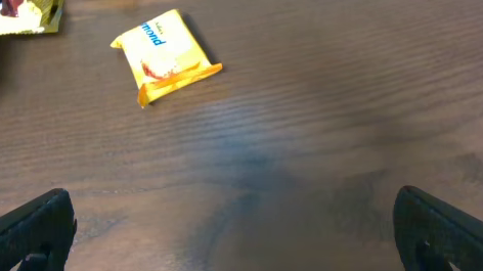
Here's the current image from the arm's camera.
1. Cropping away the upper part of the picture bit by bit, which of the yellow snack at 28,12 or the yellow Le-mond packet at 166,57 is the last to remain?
the yellow Le-mond packet
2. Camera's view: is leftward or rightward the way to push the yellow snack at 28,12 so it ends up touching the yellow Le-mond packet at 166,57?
rightward
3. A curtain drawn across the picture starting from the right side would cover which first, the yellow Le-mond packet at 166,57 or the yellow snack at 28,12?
the yellow Le-mond packet
